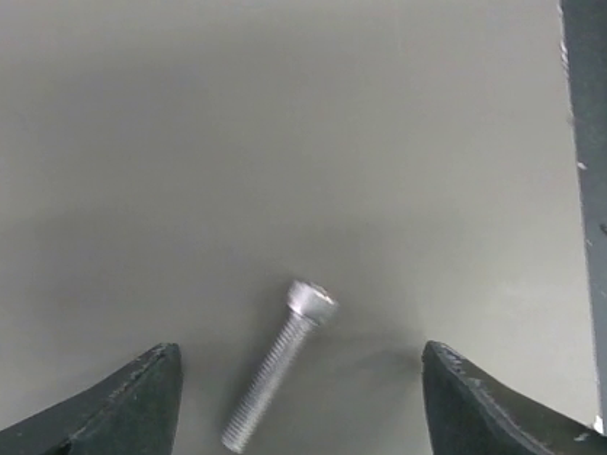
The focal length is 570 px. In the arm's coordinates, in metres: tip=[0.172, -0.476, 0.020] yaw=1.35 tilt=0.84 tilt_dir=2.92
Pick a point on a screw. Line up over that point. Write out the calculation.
Screw: pixel (312, 305)
Going straight down, the gripper lands at: (300, 357)
Offset right in the image ~ 0.004 m
Offset up in the image ~ 0.014 m
Image right, in the arm's axes = (cos(yaw), sin(yaw)) = (cos(1.35), sin(1.35)) = (0.219, 0.976)
Image up, in the arm's axes = (-sin(yaw), cos(yaw)) = (-0.976, 0.219)
Move = offset right * image right + offset up * image up = 0.004 * (0.219, 0.976) + 0.014 * (-0.976, 0.219) = (-0.013, 0.007) m
Goal = tip + move = (0.172, -0.476) + (-0.013, 0.007) = (0.159, -0.469) m
Length of the move = sqrt((-0.013)**2 + 0.007**2) = 0.015 m
Lined up before the move (within 0.02 m)? 0.015 < 0.02, so yes
